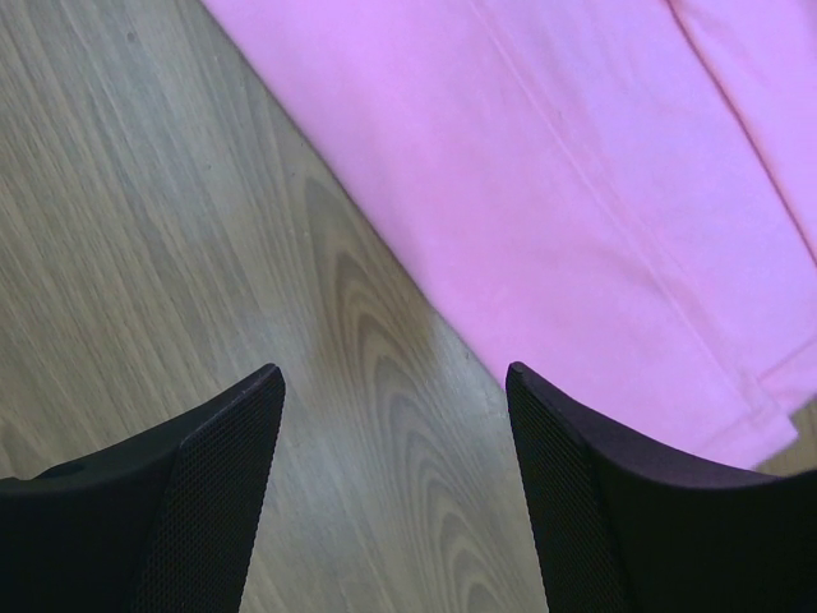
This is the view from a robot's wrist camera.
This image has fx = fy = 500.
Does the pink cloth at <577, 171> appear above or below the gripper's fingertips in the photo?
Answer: above
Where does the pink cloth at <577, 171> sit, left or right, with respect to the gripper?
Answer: right
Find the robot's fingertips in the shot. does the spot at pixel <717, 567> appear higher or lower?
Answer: lower
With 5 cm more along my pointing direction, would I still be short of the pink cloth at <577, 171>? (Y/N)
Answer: Y
